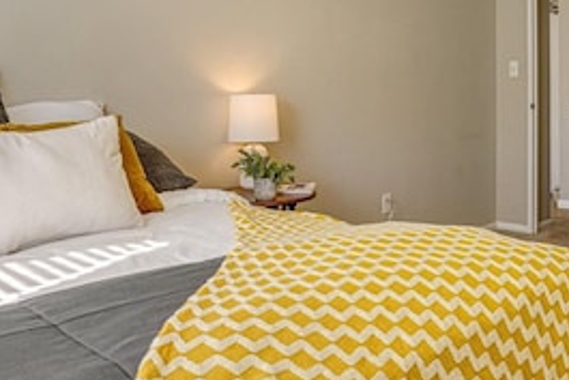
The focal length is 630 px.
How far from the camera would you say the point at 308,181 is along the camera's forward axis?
145 inches

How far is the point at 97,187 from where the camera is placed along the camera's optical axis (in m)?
1.89

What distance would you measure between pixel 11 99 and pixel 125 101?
0.48 metres

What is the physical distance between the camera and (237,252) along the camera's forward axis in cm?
139

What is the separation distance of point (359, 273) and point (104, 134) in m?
1.20

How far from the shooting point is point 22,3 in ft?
8.35

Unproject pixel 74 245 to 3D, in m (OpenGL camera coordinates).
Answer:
(-0.54, -0.13, -1.75)

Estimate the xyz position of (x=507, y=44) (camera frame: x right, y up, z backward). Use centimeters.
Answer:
(178, 116, -475)

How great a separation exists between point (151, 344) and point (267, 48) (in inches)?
102

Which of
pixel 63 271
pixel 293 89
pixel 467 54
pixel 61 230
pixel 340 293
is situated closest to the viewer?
pixel 340 293

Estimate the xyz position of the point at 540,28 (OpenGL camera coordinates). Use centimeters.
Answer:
(204, 128, -471)

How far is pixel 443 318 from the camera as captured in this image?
1.05 m

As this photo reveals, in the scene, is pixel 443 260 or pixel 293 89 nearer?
pixel 443 260

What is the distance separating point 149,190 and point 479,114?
3.25m

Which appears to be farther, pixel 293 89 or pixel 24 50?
pixel 293 89

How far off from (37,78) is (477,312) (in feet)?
7.00

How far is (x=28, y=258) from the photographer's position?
1651 mm

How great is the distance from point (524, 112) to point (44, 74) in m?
3.55

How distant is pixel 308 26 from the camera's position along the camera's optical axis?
355 cm

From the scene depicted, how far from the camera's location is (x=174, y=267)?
1.41m

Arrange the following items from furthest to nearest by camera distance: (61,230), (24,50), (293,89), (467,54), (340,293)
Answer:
(467,54) → (293,89) → (24,50) → (61,230) → (340,293)

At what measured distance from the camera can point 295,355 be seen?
3.02 ft

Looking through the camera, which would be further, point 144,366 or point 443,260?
point 443,260
